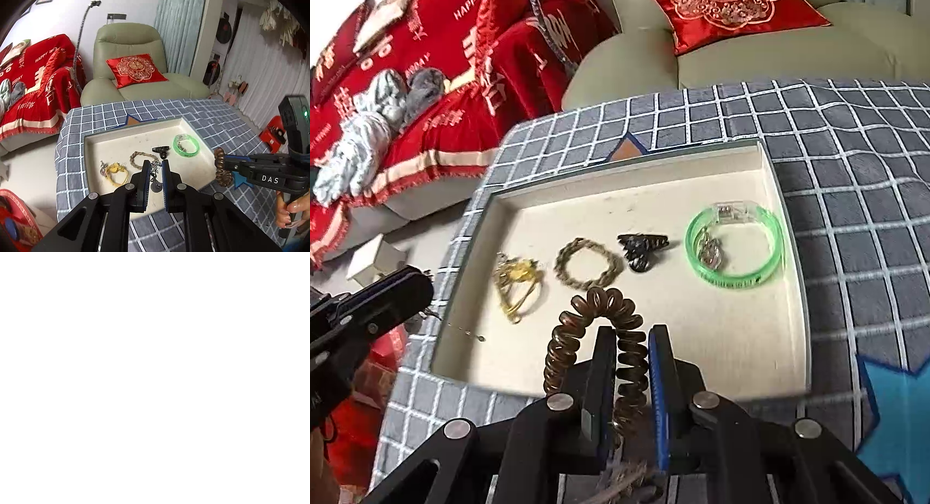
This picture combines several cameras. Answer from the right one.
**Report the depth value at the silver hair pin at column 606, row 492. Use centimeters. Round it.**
18 centimeters

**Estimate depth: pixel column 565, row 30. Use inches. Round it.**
37 inches

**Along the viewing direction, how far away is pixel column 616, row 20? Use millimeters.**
1275 millimeters

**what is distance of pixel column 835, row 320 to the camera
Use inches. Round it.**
8 inches

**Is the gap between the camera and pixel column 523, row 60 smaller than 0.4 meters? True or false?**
false

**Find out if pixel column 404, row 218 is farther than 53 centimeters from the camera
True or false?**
true

